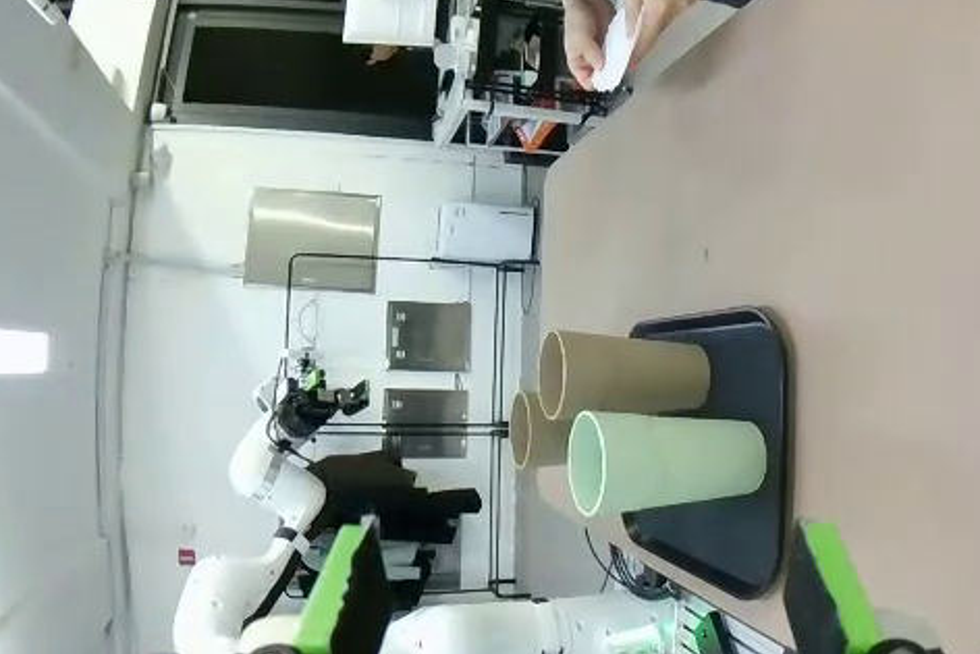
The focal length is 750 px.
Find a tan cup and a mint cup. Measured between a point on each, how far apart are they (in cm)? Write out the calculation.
Tan cup: at (590, 370), depth ~ 68.1 cm
Mint cup: at (632, 461), depth ~ 57.9 cm
Offset in the image plane ~ 7.2 cm
Depth offset = 68.1 - 57.9 = 10.2 cm
Straight-line distance = sqrt(offset in the image plane**2 + depth offset**2) = sqrt(7.2**2 + 10.2**2) = 12.5 cm
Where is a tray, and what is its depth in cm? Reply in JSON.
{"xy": [729, 540], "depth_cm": 67.9}
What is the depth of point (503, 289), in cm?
471.7
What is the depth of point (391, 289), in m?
4.549
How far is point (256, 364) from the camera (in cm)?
431.7
